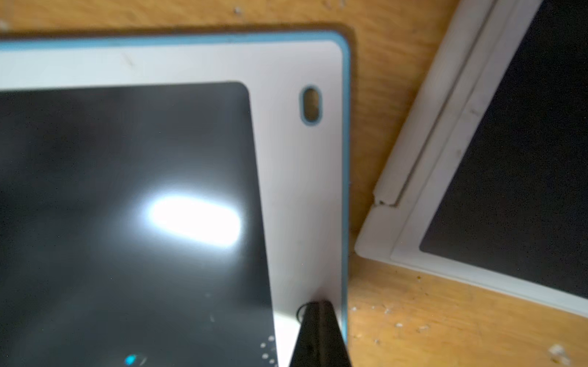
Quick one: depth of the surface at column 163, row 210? 8.5 cm
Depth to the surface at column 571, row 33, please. 6.6 cm
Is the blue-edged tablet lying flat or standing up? It is lying flat on the wooden surface.
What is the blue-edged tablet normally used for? Writing or drawing
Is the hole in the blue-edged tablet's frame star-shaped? No, it's an elongated oval.
